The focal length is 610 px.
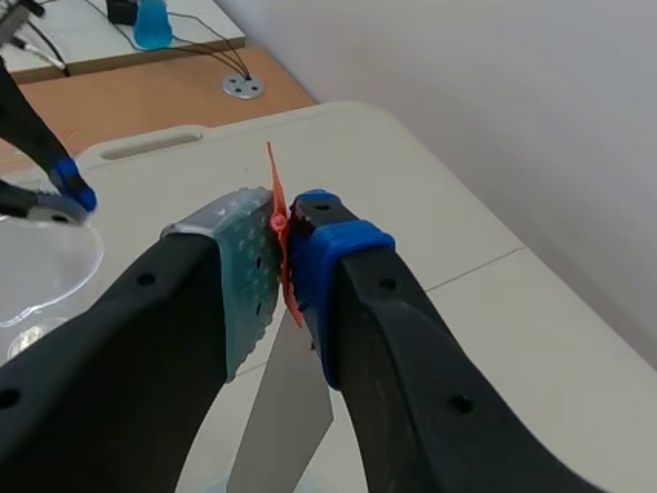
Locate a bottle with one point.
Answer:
(151, 5)

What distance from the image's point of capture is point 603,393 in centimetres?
48.4

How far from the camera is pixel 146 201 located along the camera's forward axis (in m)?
0.55

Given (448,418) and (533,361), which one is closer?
(448,418)

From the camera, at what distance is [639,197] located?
0.61m

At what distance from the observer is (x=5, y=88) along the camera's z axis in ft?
0.99

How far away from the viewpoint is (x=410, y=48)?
82.0 cm

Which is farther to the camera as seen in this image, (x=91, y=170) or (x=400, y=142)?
(x=400, y=142)

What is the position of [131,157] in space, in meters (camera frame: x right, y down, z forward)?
(-0.190, -0.086, 0.580)

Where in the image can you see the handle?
[276,224]

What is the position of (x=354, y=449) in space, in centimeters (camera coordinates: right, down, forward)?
(1.8, 13.9, 42.5)

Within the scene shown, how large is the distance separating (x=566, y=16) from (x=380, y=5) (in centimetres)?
30.9

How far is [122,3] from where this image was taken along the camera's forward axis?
108.7cm

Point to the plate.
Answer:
(280, 425)

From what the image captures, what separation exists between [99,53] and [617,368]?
95.0 centimetres

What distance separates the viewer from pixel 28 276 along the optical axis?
16.81 inches

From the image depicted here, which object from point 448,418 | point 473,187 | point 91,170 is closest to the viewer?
point 448,418

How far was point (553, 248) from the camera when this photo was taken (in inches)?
28.71

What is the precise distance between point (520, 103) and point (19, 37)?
853 millimetres
